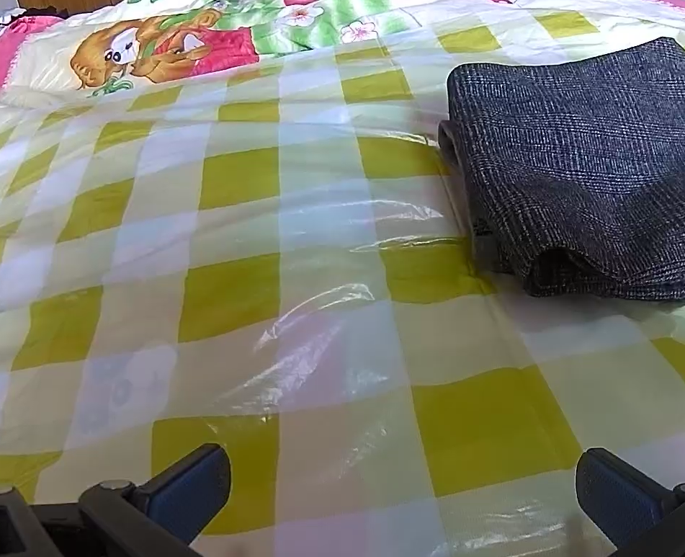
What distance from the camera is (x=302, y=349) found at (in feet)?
0.797

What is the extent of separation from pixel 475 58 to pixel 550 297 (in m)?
0.329

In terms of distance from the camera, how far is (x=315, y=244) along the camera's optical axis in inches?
11.84

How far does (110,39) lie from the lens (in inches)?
29.07

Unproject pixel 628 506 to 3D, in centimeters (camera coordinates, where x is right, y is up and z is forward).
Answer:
(6.2, -4.9, 9.7)

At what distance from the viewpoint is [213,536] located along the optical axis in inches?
6.81

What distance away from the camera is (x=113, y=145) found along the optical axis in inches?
16.72

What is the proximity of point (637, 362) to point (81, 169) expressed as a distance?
42.6 centimetres

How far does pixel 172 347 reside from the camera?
25.9 cm

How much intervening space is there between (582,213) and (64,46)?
2.991 ft

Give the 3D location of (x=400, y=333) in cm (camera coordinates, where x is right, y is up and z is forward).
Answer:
(2.6, -2.5, 24.2)

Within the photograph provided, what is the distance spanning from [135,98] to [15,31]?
861 millimetres

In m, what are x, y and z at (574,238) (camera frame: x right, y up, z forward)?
(0.103, 0.019, 0.224)

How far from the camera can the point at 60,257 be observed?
0.334 m

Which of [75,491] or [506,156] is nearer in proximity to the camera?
[75,491]

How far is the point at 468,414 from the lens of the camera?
0.648ft

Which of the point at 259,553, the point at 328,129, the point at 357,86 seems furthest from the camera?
the point at 357,86

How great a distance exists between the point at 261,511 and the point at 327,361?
7.7 centimetres

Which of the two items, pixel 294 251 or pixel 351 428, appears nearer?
pixel 351 428

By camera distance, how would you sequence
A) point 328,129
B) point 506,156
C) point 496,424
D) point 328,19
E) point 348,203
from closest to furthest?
point 496,424 → point 506,156 → point 348,203 → point 328,129 → point 328,19

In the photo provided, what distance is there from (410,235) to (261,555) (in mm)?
190

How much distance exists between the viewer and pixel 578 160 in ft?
0.945
